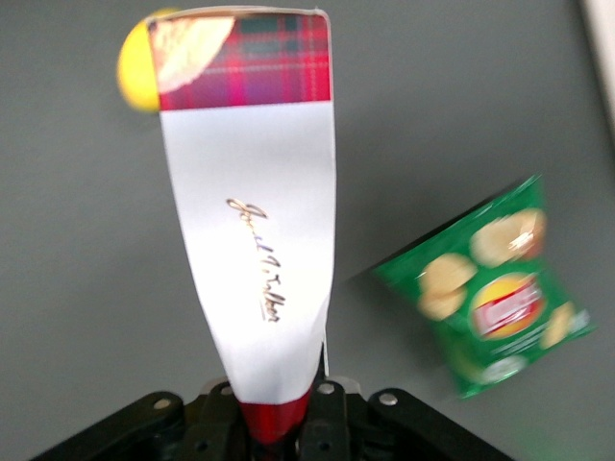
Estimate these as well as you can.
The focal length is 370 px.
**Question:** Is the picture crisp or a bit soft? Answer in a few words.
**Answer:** A bit soft and blurry

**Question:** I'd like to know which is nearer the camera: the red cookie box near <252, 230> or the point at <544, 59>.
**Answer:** The red cookie box near <252, 230>.

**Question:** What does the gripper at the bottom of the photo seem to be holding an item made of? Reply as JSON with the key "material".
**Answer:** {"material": "cardboard"}

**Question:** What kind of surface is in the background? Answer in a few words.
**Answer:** A plain grey surface

